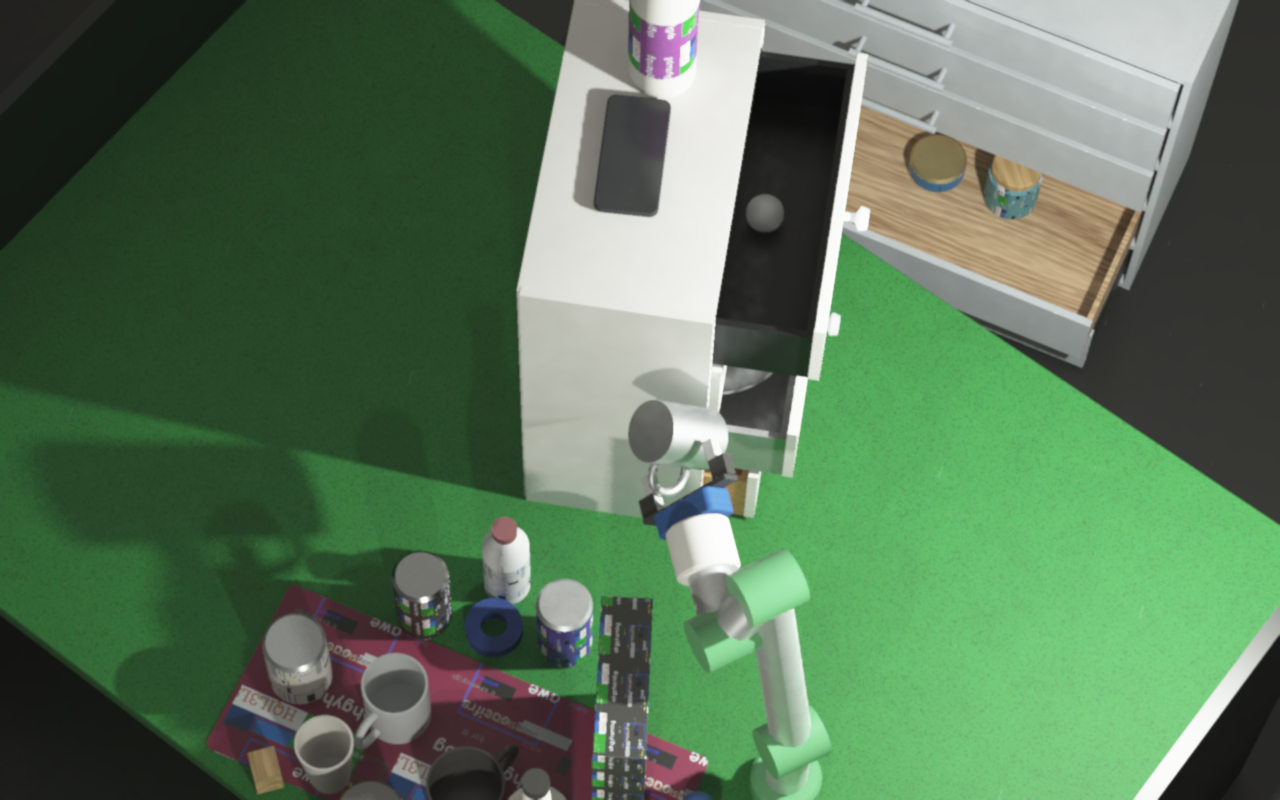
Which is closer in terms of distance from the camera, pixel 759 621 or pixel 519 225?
pixel 759 621

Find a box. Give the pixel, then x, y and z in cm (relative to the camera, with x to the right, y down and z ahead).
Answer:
(622, 698), at (-1.9, 32.6, 369.1)

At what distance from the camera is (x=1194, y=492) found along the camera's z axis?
162.92 inches

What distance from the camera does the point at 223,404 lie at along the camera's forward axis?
417.1cm

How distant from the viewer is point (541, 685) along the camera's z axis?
13.167 feet

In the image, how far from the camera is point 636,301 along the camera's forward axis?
3.642m

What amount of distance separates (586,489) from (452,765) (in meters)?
0.376

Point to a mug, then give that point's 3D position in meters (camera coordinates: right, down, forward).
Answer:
[470, 774], at (-0.198, 0.438, 3.956)

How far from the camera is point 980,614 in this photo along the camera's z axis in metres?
4.062

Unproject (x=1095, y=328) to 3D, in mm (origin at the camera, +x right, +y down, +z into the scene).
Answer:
(674, -106, 5002)

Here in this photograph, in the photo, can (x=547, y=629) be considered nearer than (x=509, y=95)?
Yes

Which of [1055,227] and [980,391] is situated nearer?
[980,391]

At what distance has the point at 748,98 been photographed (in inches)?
147.91

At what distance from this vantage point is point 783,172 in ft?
12.672

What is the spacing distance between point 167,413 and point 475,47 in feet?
2.127

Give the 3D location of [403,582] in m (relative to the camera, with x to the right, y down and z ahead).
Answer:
(-0.275, 0.212, 3.934)

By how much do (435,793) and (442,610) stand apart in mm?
214

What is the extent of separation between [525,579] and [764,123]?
2.016 feet

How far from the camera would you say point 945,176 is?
5.005 m
